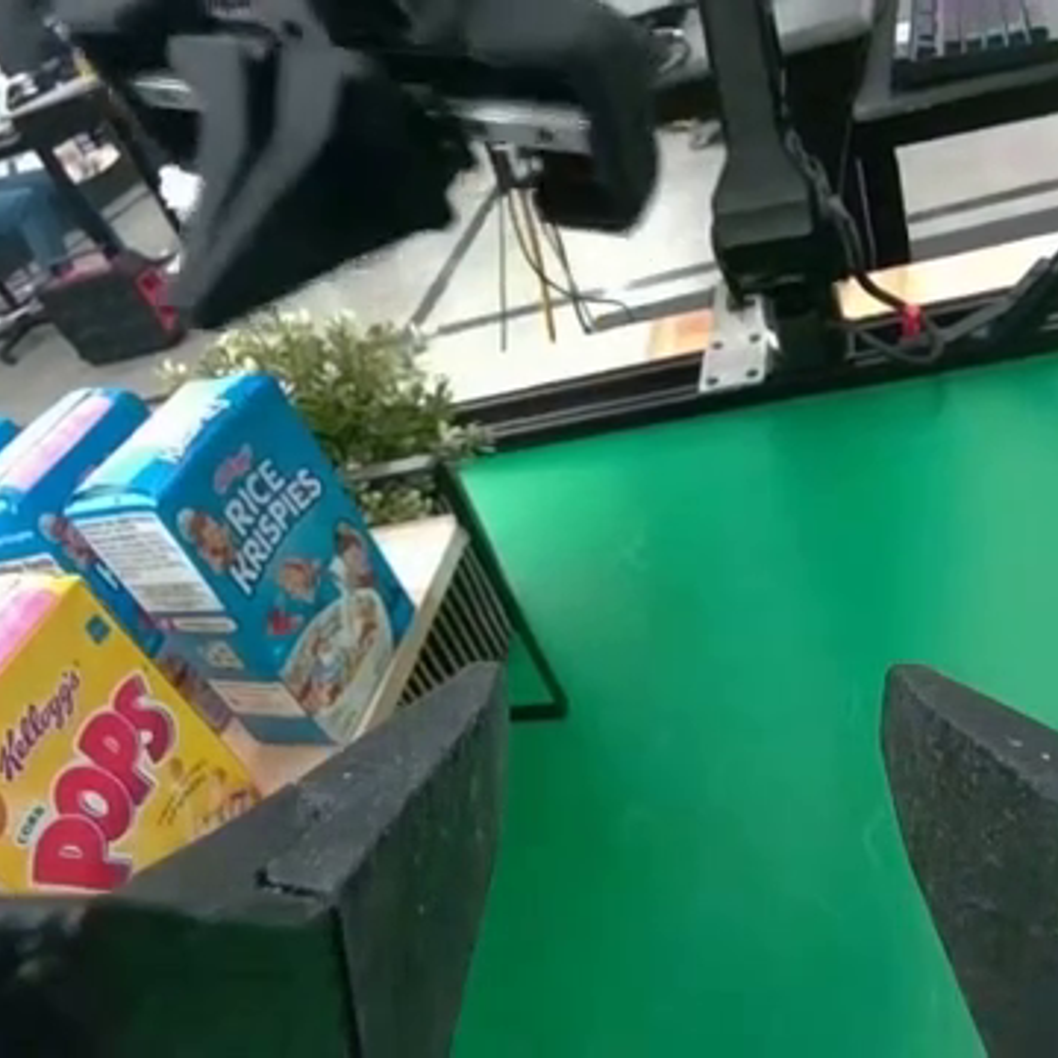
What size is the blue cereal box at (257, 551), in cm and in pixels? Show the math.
Real span ≈ 12.4 cm
Opposite edges: (147, 421), (375, 689)
Span in pixels = √((375 - 147)² + (689 - 421)²) = 352 px
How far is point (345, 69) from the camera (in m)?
0.236
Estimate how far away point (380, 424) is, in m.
0.489
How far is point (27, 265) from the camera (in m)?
4.500
